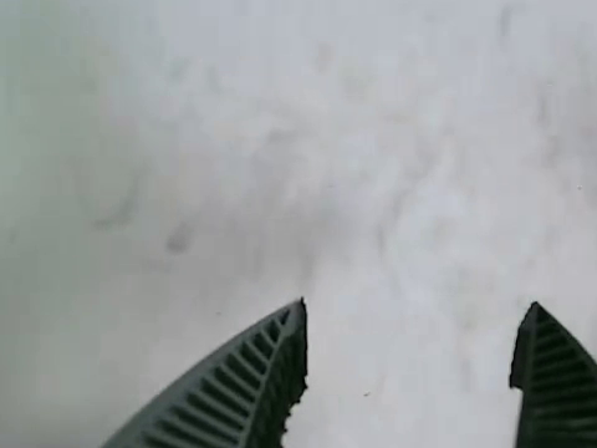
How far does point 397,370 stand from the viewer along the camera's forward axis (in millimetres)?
173

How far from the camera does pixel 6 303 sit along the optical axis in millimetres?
184

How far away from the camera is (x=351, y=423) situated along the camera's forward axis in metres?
0.174

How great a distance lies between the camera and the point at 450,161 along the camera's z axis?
17.4 cm

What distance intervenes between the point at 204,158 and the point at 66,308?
0.208 feet

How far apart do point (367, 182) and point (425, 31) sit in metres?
0.051

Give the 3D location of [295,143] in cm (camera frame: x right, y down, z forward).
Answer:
(-0.1, -2.5, 17.8)

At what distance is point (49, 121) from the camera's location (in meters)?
0.185

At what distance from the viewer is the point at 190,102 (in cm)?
18.2

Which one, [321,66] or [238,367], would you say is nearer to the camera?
[238,367]

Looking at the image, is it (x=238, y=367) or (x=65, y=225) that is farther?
(x=65, y=225)

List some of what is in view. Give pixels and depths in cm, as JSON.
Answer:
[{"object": "white table", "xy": [312, 103], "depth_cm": 17.8}]

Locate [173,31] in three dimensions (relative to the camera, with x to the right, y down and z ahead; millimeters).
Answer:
(-40, -62, 183)

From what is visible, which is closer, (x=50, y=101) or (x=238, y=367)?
(x=238, y=367)

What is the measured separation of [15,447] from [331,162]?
0.429ft

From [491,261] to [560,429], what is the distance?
3.44 inches

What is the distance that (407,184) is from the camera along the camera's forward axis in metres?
0.175

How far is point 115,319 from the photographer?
0.181 meters
